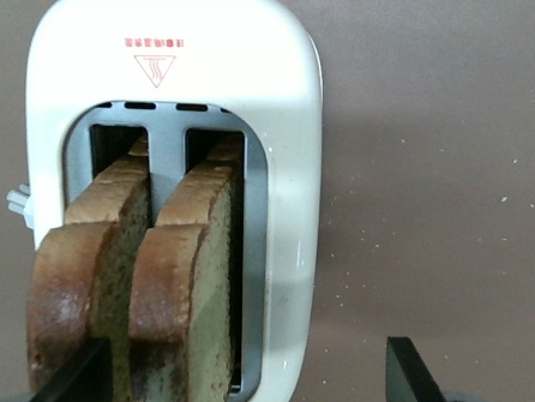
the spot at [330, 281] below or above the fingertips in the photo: above
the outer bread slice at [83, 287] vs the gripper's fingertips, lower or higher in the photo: higher
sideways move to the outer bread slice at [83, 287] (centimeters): left: 5
